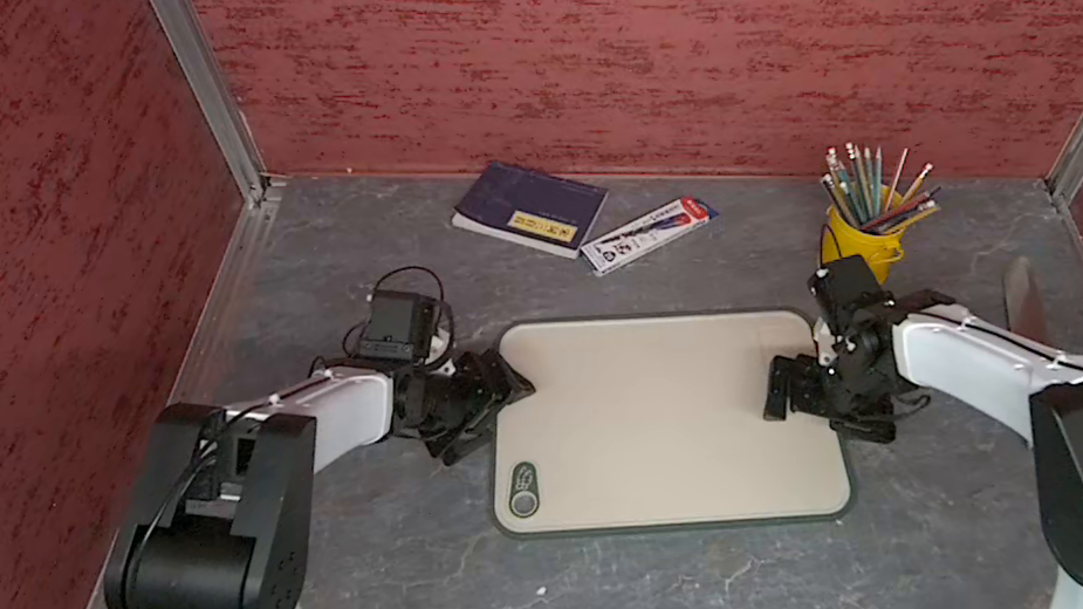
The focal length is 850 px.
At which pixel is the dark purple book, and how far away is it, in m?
(520, 207), 1.187 m
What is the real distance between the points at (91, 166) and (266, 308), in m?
0.27
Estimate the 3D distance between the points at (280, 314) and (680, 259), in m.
0.53
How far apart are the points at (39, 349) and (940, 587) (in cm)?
92.8
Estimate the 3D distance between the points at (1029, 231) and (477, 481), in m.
0.83
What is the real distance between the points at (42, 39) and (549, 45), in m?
0.55
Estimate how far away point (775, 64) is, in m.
1.12
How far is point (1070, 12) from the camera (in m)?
1.06
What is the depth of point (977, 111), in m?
1.18
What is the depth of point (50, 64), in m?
0.83
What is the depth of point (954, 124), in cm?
119.6
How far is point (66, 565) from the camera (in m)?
0.85
